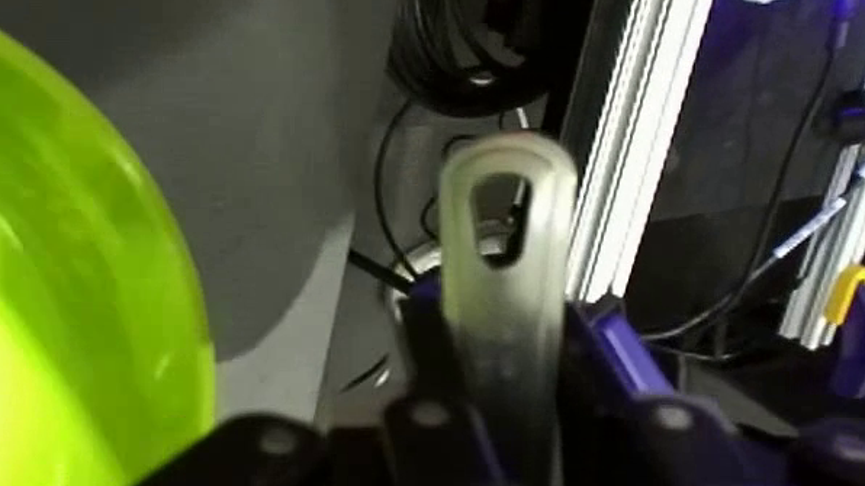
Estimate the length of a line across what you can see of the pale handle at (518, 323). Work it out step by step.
Real span ≈ 1.7 cm
Endpoints: (444, 320), (564, 326)
Span in the image = √((564 − 444)² + (326 − 320)²) = 120 px
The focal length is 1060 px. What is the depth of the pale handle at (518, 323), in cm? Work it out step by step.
Depth = focal length × real span ÷ span in the image = 1060 × 1.7 ÷ 120 = 15.0 cm
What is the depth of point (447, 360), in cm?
14.5
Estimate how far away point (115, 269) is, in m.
0.201
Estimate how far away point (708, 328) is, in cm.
71.7
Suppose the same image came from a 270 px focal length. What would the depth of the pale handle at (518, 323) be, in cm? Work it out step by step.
Depth = focal length × real span ÷ span in the image = 270 × 1.7 ÷ 120 = 3.8 cm
